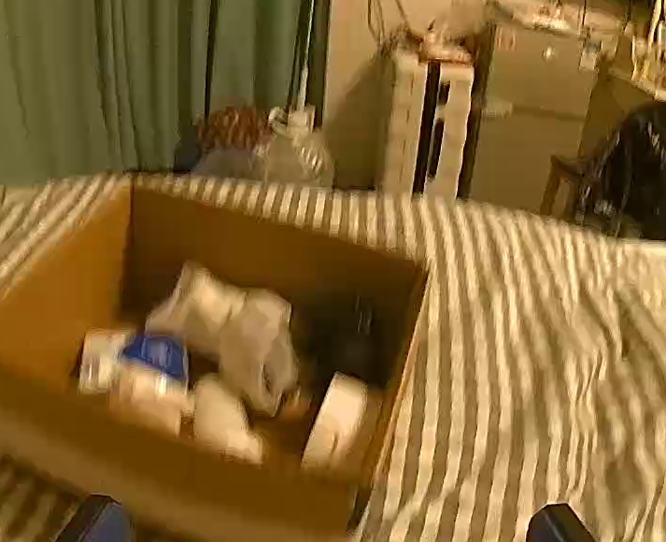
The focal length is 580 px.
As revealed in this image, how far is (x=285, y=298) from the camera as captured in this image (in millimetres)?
410

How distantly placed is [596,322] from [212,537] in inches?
15.23

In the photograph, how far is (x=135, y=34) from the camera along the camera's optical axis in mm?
2152

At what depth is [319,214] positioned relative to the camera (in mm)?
608

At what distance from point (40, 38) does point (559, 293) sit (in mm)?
1792

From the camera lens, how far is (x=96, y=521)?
0.091m

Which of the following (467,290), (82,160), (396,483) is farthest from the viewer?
(82,160)

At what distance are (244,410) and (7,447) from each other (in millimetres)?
152

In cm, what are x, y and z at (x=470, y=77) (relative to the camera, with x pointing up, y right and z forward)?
(66.1, 45.6, 183.9)

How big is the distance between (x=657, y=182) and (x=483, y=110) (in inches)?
30.84

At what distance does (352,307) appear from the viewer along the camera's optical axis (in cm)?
36.3

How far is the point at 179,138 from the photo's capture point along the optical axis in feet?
8.012

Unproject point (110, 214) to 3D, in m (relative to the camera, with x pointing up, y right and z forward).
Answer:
(0.042, -0.151, 0.376)

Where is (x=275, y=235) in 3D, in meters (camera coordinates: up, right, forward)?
(0.025, -0.039, 0.392)

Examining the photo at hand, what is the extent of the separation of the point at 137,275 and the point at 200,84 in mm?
2093

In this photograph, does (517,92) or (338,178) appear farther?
(338,178)

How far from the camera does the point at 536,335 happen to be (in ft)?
1.518

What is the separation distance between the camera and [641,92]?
73.39 inches

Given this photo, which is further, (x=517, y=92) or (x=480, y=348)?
(x=517, y=92)

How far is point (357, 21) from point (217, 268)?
2026 mm

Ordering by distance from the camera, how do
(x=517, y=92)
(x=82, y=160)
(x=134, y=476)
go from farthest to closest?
(x=82, y=160) → (x=517, y=92) → (x=134, y=476)

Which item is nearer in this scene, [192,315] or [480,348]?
[192,315]

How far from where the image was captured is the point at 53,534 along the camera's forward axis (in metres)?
0.274
